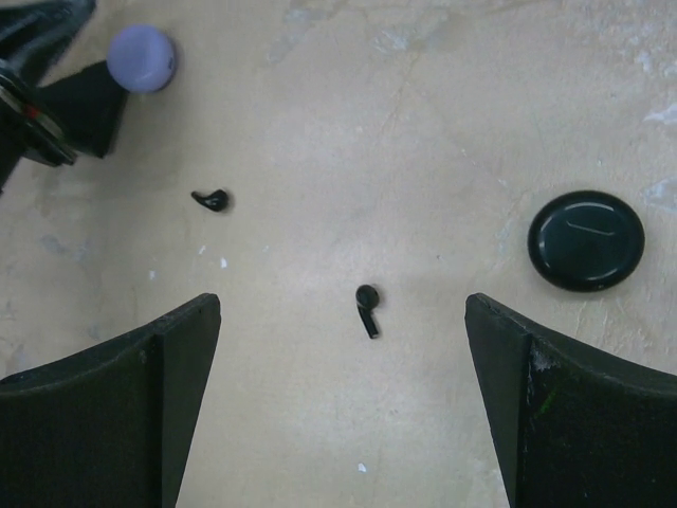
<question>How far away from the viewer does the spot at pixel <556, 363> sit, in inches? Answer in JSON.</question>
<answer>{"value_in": 3.4}</answer>
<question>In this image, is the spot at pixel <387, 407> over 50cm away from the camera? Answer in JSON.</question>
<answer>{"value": false}</answer>
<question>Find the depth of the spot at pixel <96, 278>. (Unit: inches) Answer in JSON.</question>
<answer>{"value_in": 13.8}</answer>
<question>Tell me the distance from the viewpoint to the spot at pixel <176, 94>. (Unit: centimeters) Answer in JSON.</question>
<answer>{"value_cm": 31.4}</answer>
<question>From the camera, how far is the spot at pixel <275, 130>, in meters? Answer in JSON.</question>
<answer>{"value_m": 0.280}</answer>
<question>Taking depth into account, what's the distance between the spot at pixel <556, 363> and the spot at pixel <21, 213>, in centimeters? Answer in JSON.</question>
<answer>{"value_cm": 47.1}</answer>
